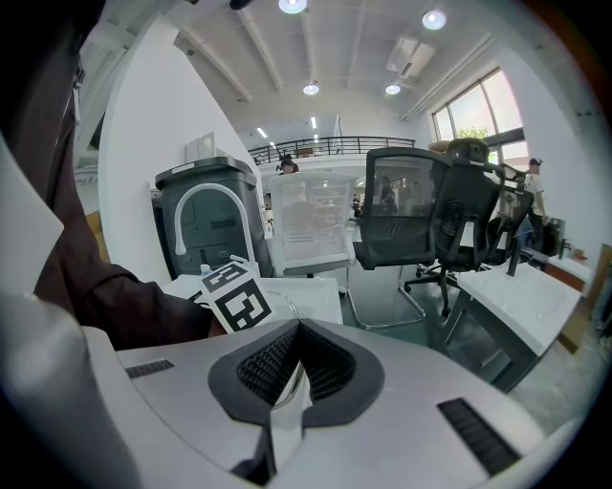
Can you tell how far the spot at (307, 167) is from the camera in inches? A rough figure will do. 201 inches.
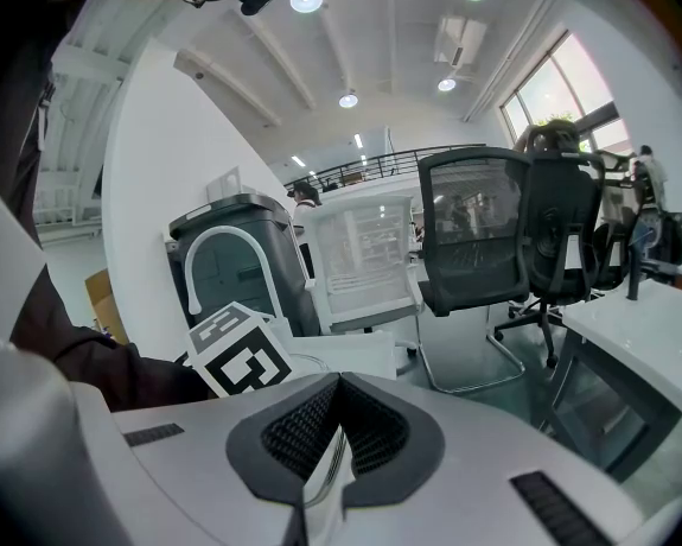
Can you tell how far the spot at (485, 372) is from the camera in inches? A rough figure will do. 28 inches.
